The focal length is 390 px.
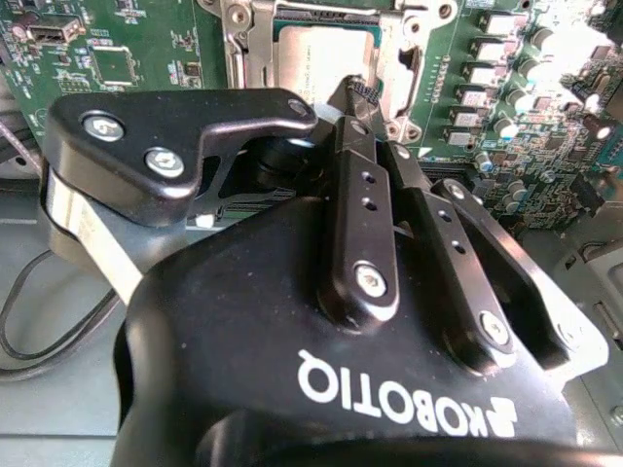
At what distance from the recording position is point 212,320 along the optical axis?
2.51 inches

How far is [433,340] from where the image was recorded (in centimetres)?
8.1

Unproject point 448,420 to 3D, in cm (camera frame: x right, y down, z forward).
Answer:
(2.5, 3.5, 6.9)

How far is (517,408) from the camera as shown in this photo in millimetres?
77

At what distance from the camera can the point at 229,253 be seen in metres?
0.075

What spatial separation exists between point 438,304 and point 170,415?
0.060 metres

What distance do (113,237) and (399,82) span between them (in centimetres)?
17.7

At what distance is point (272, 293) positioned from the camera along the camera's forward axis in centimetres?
7.3

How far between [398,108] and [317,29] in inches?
2.44

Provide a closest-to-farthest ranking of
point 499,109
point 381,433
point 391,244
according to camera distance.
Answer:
point 381,433 → point 391,244 → point 499,109

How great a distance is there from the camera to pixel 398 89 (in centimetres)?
21.0

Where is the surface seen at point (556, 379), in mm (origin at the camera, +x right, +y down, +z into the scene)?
(63, 39, 98)

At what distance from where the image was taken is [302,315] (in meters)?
0.072

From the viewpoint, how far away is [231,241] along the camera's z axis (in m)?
0.078

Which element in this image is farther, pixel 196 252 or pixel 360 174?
pixel 360 174

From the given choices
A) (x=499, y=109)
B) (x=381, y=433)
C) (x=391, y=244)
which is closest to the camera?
(x=381, y=433)

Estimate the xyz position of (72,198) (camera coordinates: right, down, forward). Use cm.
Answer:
(-5.2, -0.6, 8.3)

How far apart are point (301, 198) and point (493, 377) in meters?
0.059

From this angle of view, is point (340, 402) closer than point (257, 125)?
Yes

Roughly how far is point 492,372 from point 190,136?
0.276 feet

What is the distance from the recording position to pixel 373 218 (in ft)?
0.301
